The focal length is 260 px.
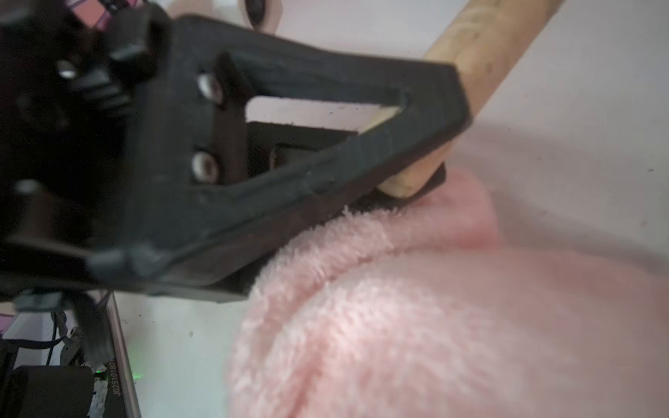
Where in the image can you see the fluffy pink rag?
(432, 325)

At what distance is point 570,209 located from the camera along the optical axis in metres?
0.145

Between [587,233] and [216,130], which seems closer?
[216,130]

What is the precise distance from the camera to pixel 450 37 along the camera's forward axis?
79 millimetres

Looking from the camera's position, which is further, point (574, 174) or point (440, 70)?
point (574, 174)

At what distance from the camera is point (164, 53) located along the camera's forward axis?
0.060 m

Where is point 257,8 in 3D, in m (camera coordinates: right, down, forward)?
(-0.035, -0.084, 0.116)

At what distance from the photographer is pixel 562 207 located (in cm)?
14.6

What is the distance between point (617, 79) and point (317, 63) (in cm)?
18.9

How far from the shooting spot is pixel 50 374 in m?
0.197

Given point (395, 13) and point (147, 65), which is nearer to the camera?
point (147, 65)

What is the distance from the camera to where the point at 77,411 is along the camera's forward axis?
7.81 inches

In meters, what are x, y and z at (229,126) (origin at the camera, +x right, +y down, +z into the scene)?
(-0.027, -0.019, 0.064)

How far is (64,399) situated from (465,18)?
1.162ft

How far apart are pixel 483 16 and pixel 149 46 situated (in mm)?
88

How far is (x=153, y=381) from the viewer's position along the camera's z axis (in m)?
0.213

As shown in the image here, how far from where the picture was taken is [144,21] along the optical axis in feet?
0.192
